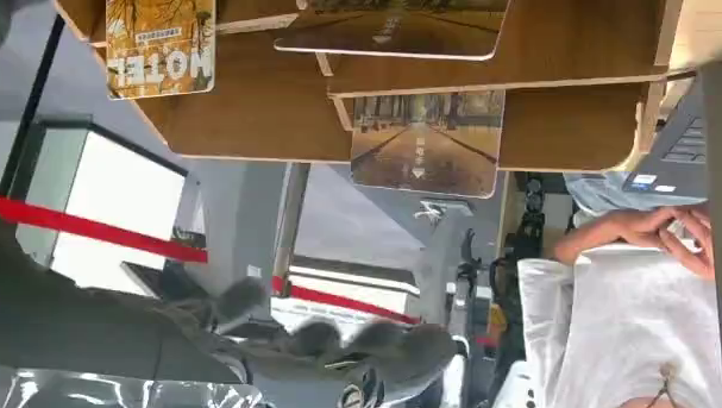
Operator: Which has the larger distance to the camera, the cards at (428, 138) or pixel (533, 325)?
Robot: That would be pixel (533, 325).
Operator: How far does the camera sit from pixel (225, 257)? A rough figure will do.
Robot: I'd say 131 cm.
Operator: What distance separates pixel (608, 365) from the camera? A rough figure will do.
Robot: Somewhere near 95 cm.
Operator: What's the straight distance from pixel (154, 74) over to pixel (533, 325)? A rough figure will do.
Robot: Roughly 100 cm in a straight line.
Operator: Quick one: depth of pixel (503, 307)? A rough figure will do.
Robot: It's about 213 cm away.
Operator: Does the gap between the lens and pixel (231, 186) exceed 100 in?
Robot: no
